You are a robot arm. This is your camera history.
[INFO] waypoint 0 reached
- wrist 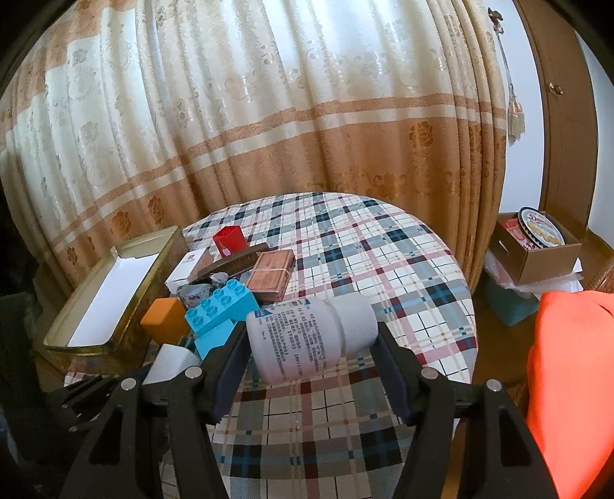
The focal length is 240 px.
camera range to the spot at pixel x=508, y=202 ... 26.8in
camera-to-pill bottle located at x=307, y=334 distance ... 3.7in
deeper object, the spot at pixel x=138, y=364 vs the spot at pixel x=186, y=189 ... The spot at pixel x=186, y=189
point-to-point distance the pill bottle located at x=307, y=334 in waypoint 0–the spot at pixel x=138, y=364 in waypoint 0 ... 8.9in
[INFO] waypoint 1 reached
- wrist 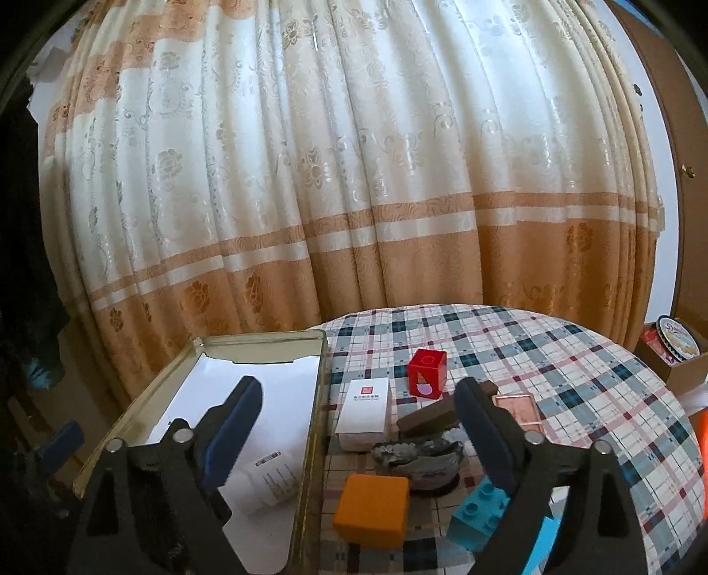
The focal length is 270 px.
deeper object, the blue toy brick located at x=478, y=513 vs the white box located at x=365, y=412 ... The white box
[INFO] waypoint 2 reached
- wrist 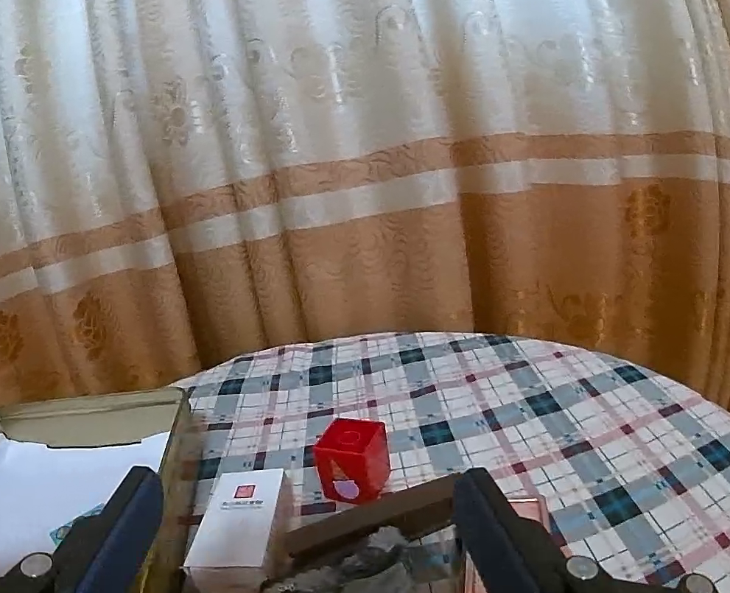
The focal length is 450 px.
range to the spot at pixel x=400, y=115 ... 16.8in
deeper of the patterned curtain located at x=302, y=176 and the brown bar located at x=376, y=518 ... The patterned curtain
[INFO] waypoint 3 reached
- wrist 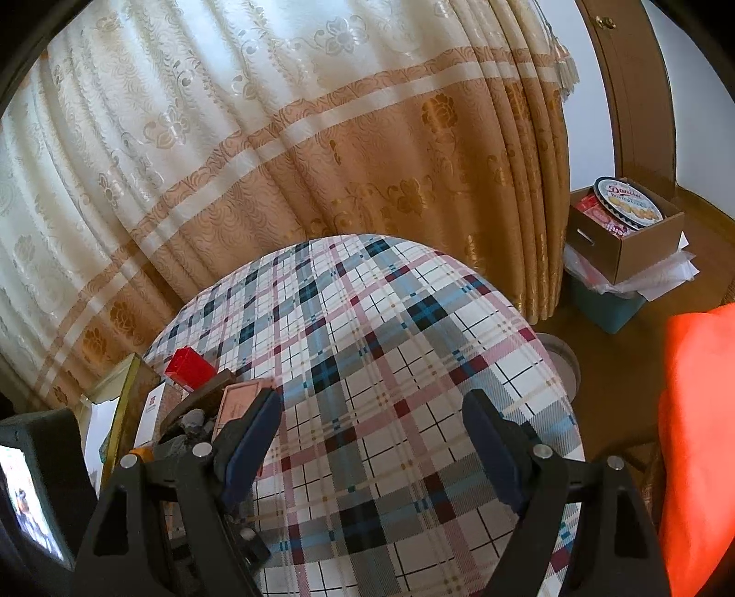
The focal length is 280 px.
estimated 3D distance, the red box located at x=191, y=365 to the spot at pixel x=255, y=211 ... 10.3in
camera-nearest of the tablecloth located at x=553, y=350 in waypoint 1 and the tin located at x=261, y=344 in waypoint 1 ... The tablecloth
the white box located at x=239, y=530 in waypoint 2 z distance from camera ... 7.8in
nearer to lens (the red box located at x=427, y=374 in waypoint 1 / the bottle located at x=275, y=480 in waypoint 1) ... The bottle
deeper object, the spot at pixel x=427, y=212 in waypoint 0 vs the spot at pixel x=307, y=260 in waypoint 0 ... The spot at pixel x=427, y=212 in waypoint 0
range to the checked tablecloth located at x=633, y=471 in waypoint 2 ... 8.7in
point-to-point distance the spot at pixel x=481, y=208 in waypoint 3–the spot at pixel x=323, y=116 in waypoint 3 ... 15.2in
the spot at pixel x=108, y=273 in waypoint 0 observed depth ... 14.0in
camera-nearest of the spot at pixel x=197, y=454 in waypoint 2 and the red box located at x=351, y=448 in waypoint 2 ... The red box located at x=351, y=448 in waypoint 2
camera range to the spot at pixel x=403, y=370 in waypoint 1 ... 12.4in
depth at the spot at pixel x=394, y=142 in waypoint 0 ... 21.1in
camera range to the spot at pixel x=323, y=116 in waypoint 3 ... 15.7in
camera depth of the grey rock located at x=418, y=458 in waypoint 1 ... 6.0in
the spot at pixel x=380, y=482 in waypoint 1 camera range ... 5.5in
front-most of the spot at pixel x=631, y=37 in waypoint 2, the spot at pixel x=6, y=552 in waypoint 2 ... The spot at pixel x=6, y=552 in waypoint 2
